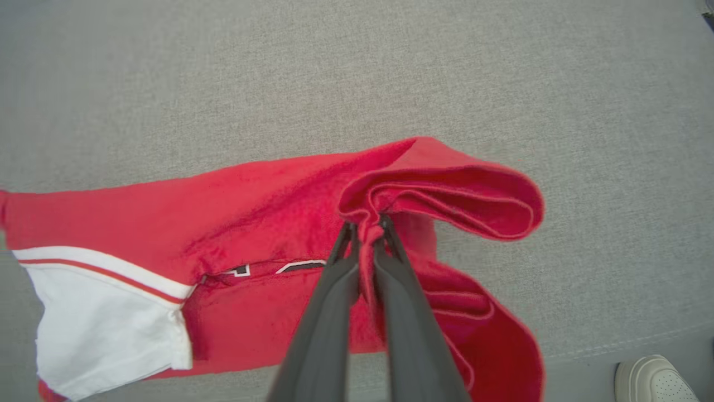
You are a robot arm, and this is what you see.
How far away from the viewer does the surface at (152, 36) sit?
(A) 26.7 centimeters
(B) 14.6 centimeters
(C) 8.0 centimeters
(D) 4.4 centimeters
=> (A) 26.7 centimeters
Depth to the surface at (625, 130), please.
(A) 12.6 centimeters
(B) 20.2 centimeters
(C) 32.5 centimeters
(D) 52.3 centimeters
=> (B) 20.2 centimeters
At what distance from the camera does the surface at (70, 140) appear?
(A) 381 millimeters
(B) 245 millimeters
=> (B) 245 millimeters
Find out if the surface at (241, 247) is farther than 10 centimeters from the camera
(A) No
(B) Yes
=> (B) Yes
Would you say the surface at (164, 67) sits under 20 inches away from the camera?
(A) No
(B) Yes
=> (B) Yes
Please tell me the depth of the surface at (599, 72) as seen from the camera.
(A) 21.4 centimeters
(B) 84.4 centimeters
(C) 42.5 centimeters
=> (A) 21.4 centimeters
